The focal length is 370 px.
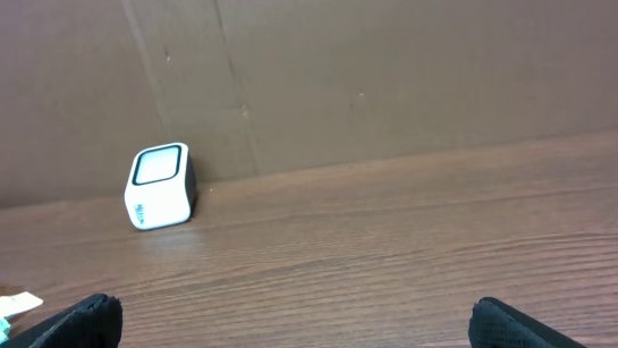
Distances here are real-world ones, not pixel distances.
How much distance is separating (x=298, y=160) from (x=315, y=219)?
0.584 feet

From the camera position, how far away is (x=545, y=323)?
28.6 centimetres

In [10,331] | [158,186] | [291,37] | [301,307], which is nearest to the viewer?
[301,307]

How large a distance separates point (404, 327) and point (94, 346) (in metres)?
0.271

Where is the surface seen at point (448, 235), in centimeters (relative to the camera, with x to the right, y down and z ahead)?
(15.2, 6.7, 40.5)

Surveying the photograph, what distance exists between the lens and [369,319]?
31.8 centimetres

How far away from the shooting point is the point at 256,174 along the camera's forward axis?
2.150 ft

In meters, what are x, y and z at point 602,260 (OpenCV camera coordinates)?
(0.265, 0.078, 0.337)

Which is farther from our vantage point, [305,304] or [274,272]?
[274,272]

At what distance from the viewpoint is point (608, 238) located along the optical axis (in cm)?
36.0

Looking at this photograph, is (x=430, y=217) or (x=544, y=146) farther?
(x=544, y=146)

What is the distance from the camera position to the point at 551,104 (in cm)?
57.3

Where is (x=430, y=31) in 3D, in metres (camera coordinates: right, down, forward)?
(0.176, -0.208, 0.543)

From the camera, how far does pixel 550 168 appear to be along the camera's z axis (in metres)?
0.500

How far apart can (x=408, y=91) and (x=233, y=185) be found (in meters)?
0.325

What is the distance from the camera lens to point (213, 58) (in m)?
0.579

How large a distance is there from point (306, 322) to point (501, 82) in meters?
0.466

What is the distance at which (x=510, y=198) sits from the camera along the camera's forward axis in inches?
17.72

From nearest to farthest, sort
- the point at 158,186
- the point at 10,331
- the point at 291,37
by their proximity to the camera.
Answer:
the point at 10,331 → the point at 158,186 → the point at 291,37

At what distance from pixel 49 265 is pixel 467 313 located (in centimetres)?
52.3

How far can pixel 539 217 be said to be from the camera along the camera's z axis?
0.408 meters

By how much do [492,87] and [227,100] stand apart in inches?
16.38

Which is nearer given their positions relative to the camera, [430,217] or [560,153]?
[430,217]
